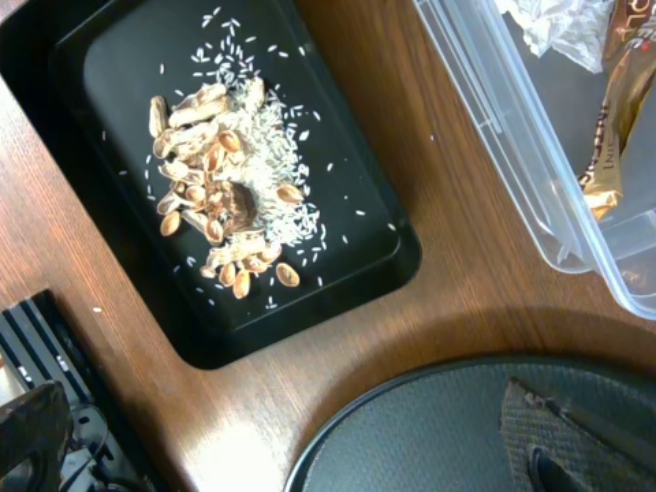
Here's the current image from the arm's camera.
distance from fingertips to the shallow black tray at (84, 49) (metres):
0.313
